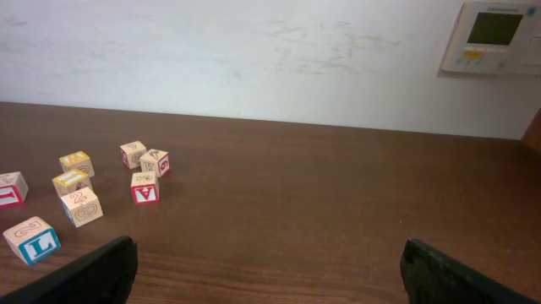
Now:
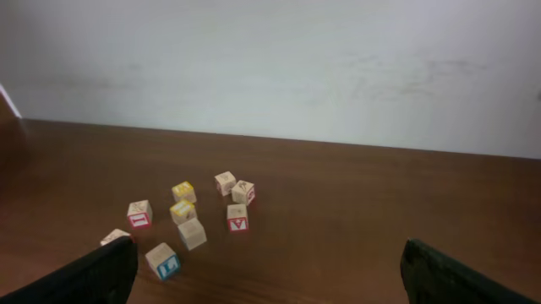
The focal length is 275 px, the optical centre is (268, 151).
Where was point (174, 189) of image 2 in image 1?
[63, 159]
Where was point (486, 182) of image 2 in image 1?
[401, 151]
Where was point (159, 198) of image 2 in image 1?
[42, 173]
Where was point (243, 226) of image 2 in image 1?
[152, 196]
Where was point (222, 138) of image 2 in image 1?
[136, 115]
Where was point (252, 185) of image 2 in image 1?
[165, 153]
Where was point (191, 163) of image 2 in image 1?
[93, 138]
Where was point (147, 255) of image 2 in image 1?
[6, 232]
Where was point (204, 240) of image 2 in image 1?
[100, 214]
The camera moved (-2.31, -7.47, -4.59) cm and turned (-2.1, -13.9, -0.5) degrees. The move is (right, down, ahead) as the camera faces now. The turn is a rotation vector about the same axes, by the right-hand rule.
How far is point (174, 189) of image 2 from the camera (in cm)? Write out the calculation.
In image 1: (63, 159)
Lens distortion: small
With the camera's turn undone = (63, 159) rotated by (2.1, 13.9, 0.5) degrees = (152, 147)
Disparity in y = 147 - 189 = -42 px
Pixels from centre = 147 - 151 = -4 px
Depth = (focal length * move down - pixels from centre * move ahead) / disparity = (275 * (-7.47) - (-4) * (-4.59)) / (-42) = (-2054.25 - 18.36) / (-42) = -2072.61 / (-42) = 49.3 cm
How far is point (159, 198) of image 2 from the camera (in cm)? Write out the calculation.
In image 1: (42, 173)
Lens distortion: small
With the camera's turn undone = (42, 173) rotated by (2.1, 13.9, 0.5) degrees = (137, 159)
Disparity in y = 159 - 198 = -39 px
Pixels from centre = 159 - 151 = 8 px
Depth = (focal length * move down - pixels from centre * move ahead) / disparity = (275 * (-7.47) - 8 * (-4.59)) / (-39) = (-2054.25 - (-36.72)) / (-39) = -2017.53 / (-39) = 51.7 cm
